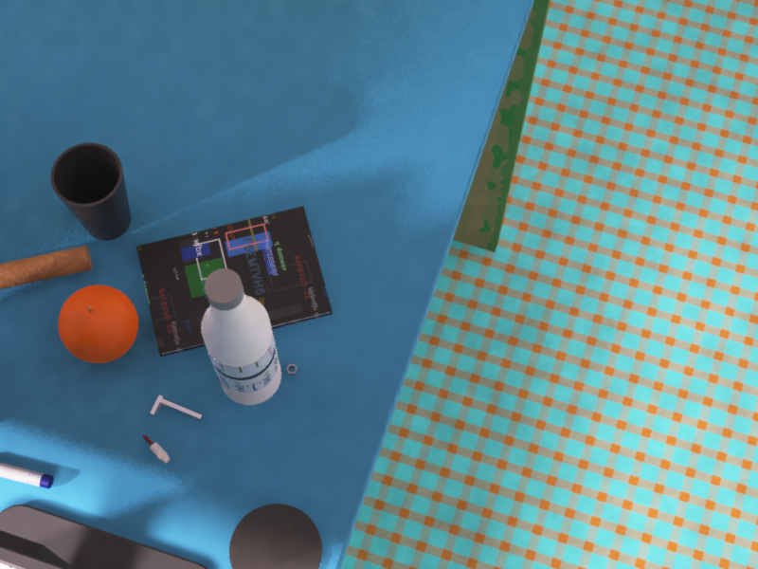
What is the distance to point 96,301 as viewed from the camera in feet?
3.862

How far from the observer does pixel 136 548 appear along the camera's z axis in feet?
3.765

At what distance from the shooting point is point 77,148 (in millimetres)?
1203

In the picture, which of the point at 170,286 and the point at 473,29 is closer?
the point at 170,286

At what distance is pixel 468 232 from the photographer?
2169mm

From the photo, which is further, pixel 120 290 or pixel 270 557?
pixel 120 290

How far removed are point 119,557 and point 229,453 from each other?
0.137 metres

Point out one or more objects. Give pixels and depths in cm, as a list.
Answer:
- bottle [240, 340]: 106.6 cm
- book [244, 248]: 126.2 cm

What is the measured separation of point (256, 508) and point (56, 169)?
373 millimetres

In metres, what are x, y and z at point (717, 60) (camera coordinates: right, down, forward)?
(0.635, -0.420, 2.355)

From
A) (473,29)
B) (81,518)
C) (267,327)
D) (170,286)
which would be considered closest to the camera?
(267,327)

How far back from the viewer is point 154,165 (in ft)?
4.289

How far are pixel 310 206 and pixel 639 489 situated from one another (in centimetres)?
99.5

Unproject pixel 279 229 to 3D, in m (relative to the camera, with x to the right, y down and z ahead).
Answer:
(-0.101, -0.056, 1.270)

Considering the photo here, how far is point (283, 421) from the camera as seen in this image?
1.203m

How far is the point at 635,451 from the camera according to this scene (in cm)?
207.1

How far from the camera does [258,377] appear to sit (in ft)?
3.753

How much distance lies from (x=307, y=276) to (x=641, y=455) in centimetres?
100.4
